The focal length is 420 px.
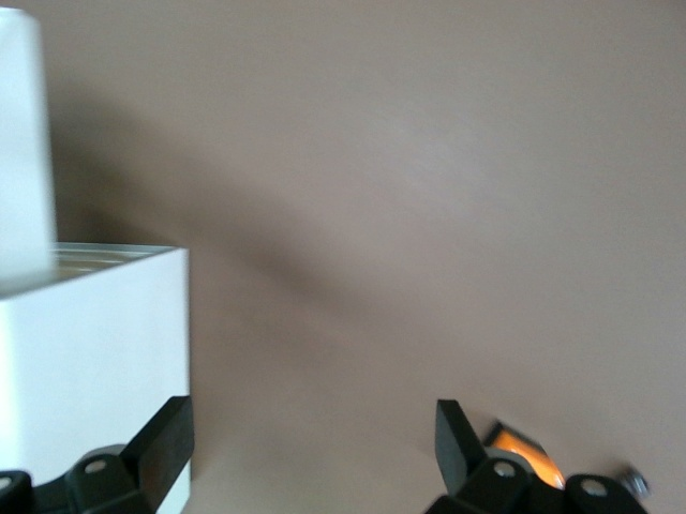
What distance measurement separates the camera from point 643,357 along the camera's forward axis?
0.51 metres

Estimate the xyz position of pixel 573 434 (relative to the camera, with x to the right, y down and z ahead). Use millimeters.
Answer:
(296, 228, 534)

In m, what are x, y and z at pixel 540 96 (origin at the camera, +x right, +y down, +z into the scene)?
(0.223, -0.185, 0.471)

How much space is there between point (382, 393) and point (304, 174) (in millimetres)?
298

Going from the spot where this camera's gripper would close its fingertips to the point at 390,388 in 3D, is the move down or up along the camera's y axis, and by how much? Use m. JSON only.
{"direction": "down", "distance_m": 0.109}

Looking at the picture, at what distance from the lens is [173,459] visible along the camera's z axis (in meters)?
0.13

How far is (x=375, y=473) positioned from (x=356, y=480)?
0.094 ft

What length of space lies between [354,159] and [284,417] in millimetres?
351

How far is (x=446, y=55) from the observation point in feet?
1.54

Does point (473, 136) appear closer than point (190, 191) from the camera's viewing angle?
Yes

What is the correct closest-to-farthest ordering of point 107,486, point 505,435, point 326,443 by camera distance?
point 107,486 < point 505,435 < point 326,443

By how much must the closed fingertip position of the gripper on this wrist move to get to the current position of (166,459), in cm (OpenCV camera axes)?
(-4.4, 0.2, -3.7)

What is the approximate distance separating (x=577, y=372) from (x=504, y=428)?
11.7cm

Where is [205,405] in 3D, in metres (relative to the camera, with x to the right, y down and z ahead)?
(-0.191, 0.200, 0.563)

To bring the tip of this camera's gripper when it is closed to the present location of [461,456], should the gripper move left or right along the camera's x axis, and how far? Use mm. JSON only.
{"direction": "right", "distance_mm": 43}

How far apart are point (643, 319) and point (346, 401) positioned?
384 millimetres

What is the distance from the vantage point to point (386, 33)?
0.47 meters

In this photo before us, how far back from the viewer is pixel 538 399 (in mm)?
529

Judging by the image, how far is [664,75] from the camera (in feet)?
1.50

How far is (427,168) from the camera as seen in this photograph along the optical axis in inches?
19.38

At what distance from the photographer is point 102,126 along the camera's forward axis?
1.672ft

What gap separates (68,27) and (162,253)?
300 mm

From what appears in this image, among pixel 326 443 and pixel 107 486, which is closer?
pixel 107 486

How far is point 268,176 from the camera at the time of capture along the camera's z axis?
0.51m

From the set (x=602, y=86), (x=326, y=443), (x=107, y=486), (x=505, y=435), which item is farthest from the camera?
(x=326, y=443)

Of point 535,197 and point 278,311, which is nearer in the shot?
point 535,197

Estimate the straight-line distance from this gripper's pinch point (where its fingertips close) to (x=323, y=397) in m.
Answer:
0.41
